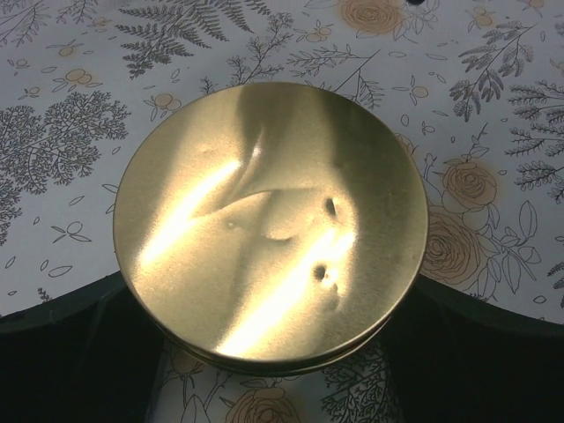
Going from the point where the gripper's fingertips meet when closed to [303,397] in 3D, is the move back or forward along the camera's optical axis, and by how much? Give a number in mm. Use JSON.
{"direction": "back", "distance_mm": 19}

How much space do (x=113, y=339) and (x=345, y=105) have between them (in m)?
0.09

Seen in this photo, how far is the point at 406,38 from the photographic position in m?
0.22

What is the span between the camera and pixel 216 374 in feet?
0.44

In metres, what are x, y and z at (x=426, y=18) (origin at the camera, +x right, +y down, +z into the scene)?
(0.103, -0.133, 0.233)

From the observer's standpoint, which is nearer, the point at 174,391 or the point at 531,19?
the point at 174,391

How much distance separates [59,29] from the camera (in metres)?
0.23

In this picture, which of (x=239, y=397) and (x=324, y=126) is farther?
(x=239, y=397)

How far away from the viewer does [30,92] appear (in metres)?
0.20

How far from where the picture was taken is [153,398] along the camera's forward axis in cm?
13.0

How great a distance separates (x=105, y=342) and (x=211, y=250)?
1.41 inches

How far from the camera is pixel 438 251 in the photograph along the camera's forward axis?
0.517 ft

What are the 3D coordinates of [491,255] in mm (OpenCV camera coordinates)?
(99, 18, 157)

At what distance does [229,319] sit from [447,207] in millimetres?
133

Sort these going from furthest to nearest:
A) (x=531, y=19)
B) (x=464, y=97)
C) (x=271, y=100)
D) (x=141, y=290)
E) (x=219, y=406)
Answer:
(x=531, y=19) → (x=464, y=97) → (x=219, y=406) → (x=271, y=100) → (x=141, y=290)

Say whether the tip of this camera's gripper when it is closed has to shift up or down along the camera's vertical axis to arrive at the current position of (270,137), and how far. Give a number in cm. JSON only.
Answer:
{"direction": "up", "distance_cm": 4.0}

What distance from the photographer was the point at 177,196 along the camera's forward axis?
91 mm

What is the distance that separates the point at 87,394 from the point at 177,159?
0.203 feet

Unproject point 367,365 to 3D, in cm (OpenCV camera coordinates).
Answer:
(3.6, 6.0, 13.6)

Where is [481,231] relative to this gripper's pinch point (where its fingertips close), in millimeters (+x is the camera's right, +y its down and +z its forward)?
(99, -10, 13)

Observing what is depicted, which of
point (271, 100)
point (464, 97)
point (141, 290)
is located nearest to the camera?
point (141, 290)

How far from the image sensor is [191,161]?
96 mm

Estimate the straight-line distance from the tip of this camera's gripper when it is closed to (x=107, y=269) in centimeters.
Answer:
7.4

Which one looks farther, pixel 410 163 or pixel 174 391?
pixel 174 391

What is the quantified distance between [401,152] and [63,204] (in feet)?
0.51

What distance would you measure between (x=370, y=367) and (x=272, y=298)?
79 mm

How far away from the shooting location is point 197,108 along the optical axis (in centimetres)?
10.4
